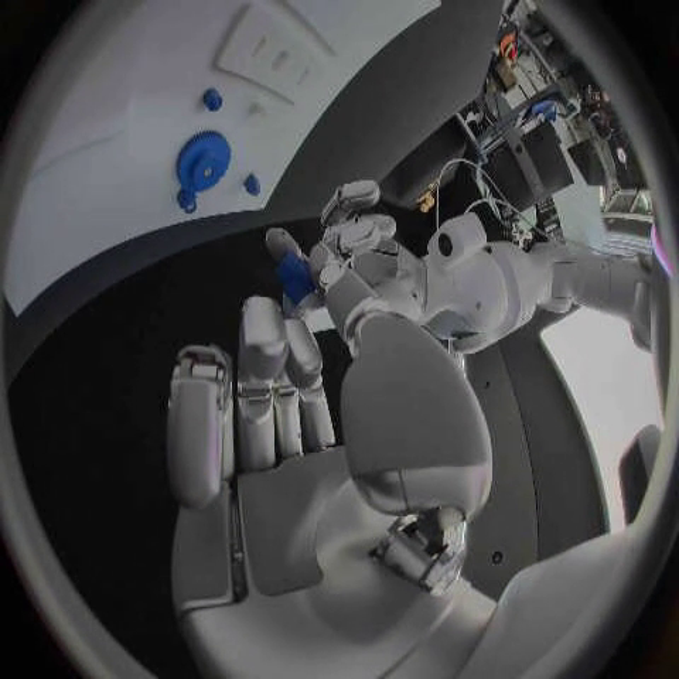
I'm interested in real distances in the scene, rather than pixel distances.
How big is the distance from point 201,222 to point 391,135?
17.72 inches

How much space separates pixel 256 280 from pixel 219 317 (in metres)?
0.222

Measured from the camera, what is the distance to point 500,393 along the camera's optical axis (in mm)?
1505

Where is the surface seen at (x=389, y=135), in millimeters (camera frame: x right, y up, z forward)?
(136, 403, 358)

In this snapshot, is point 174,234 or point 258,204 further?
point 258,204

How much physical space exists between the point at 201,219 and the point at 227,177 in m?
0.069

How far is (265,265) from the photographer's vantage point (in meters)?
0.838

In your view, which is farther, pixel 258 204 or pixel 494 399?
pixel 494 399

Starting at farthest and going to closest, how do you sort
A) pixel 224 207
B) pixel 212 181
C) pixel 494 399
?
pixel 494 399 > pixel 224 207 > pixel 212 181

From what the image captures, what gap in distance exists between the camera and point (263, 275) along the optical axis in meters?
0.828

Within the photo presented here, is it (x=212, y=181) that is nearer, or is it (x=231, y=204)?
(x=212, y=181)

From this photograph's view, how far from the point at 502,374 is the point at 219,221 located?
7.882ft

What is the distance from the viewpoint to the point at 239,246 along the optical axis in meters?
0.767

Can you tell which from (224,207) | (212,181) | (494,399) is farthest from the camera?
(494,399)

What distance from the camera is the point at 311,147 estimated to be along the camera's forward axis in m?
0.266

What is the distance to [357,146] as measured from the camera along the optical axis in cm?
33.9

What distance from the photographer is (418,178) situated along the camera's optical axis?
1.068m

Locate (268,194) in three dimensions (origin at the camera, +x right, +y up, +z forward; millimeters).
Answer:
(-118, 207, 293)

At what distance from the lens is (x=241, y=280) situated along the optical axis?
0.745 metres

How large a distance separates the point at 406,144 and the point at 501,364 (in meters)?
2.096

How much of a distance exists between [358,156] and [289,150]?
0.740 feet

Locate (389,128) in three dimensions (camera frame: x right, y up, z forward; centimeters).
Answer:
(12.8, 39.3, 33.0)

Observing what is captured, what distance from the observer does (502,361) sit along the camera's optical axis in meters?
1.604
